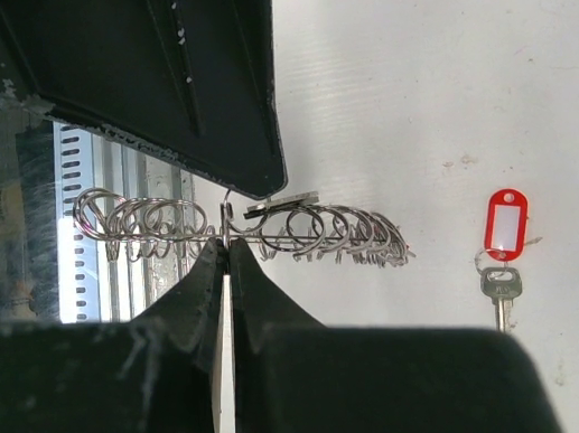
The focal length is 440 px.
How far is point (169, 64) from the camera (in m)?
0.108
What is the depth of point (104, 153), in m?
0.377
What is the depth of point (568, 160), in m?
0.289
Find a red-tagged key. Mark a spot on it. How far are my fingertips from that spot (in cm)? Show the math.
Where the fingertips would meet: at (228, 247), depth ≈ 14.9 cm
Red-tagged key: at (503, 236), depth ≈ 29.2 cm
Forward = object depth - fingertip depth = 29.2 - 14.9 = 14.3 cm
Right of the fingertips ≈ 18.5 cm
Down from the fingertips ≈ 1.0 cm
Total distance = sqrt(forward^2 + right^2 + down^2) = sqrt(14.3^2 + 18.5^2 + 1.0^2) = 23.4 cm
